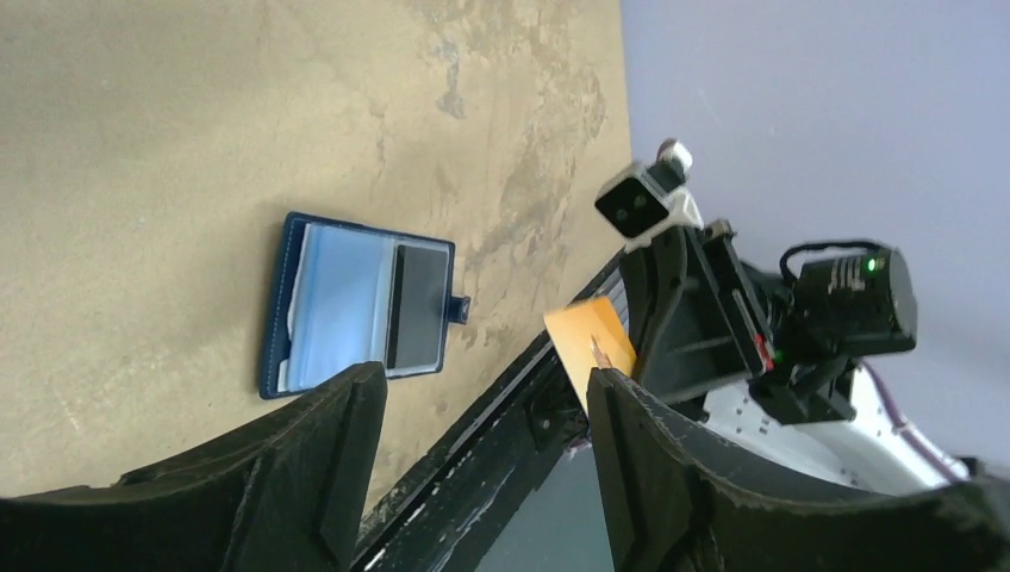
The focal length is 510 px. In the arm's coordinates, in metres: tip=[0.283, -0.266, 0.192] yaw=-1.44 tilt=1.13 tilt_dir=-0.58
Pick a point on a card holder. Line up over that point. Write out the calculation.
Card holder: pixel (362, 306)
Going straight down, the gripper lands at: (193, 317)
Offset right in the image ≈ 0.095 m
Offset up in the image ≈ -0.002 m
Image right, in the arm's axes = (cos(yaw), sin(yaw)) = (cos(-1.44), sin(-1.44)) = (0.130, -0.991)
Image up, in the arm's axes = (-sin(yaw), cos(yaw)) = (0.991, 0.130)
Move = offset right * image right + offset up * image up = 0.095 * (0.130, -0.991) + (-0.002) * (0.991, 0.130) = (0.010, -0.094) m
Target = tip + move = (0.283, -0.266) + (0.010, -0.094) = (0.293, -0.360) m
Length of the move = sqrt(0.010^2 + (-0.094)^2) = 0.095 m
Lined up to begin with (within 0.02 m)? 0.095 >= 0.02, so no
